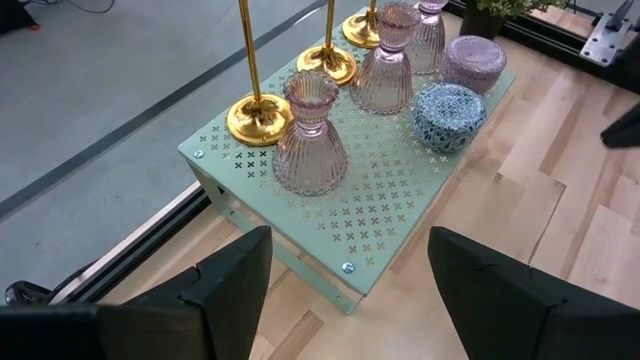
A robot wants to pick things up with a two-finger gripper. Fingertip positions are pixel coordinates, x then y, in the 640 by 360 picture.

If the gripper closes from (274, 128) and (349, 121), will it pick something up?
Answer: Yes

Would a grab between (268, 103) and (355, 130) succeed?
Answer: Yes

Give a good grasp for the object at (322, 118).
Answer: [[270, 124], [350, 124]]

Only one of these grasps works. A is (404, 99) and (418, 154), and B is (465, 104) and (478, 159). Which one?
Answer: B

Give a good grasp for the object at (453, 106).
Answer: [[404, 138], [481, 131]]

